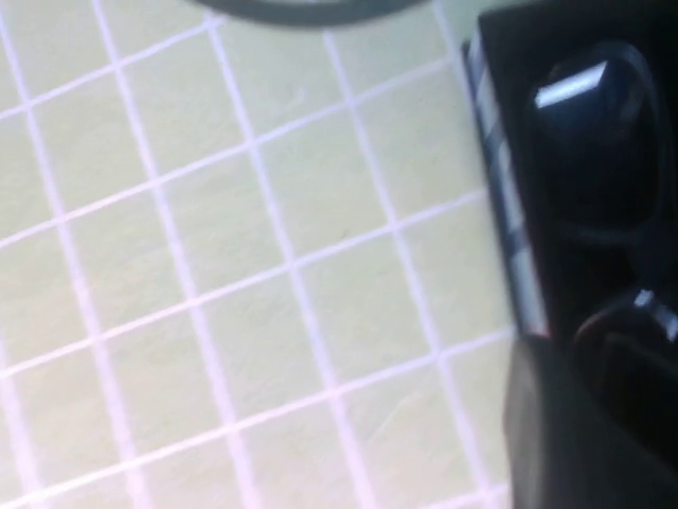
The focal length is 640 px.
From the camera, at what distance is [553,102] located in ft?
0.645

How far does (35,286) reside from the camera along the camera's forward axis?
25.4cm

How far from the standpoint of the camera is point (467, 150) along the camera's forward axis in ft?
0.745

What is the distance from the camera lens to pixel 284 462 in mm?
235

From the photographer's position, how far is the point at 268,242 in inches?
9.30

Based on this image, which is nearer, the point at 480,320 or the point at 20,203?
the point at 480,320

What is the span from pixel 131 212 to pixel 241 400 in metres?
0.083

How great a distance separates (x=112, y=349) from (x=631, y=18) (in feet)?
0.692

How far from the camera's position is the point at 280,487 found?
0.774ft

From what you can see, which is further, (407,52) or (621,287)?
(407,52)

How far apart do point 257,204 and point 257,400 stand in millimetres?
72

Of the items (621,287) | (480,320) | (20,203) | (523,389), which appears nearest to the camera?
(523,389)

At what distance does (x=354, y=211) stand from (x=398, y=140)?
0.030m

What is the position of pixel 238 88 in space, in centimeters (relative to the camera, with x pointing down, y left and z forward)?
(-6.7, 3.7, 24.2)

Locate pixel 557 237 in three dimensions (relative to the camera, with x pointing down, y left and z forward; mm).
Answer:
(-9, -65, 190)

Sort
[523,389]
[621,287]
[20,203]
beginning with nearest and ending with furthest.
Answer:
[523,389], [621,287], [20,203]

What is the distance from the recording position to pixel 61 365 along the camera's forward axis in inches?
9.85

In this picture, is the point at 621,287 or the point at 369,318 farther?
the point at 369,318

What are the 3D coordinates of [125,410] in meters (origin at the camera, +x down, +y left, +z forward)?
(0.054, 0.080, 0.245)

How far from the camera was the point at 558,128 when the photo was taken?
19.5 centimetres

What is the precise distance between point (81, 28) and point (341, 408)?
0.179 meters

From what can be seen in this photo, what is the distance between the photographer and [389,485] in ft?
0.757

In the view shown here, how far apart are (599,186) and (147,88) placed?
0.167 meters
